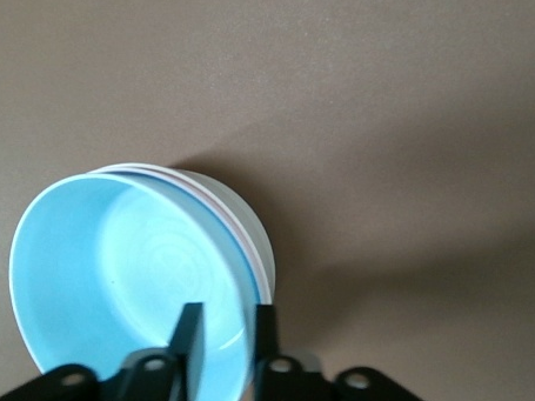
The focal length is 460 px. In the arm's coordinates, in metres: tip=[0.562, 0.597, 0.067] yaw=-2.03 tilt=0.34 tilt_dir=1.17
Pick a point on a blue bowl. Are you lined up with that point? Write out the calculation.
Blue bowl: at (114, 249)
Where the gripper would land: (283, 268)
Gap right in the image: about -0.082 m
Gap up in the image: about 0.008 m
Image right, in the arm's axes = (cos(yaw), sin(yaw)) = (cos(-2.03), sin(-2.03)) = (-0.443, -0.896)
Image up, in the arm's axes = (-sin(yaw), cos(yaw)) = (0.896, -0.443)
Move = gap right * image right + gap up * image up = -0.082 * (-0.443, -0.896) + 0.008 * (0.896, -0.443) = (0.043, 0.070) m
Goal = tip + move = (0.562, 0.597) + (0.043, 0.070) = (0.605, 0.667) m
Length of the move = sqrt(0.043^2 + 0.070^2) = 0.082 m
Lined up (within 0.02 m)? 0.082 >= 0.02, so no
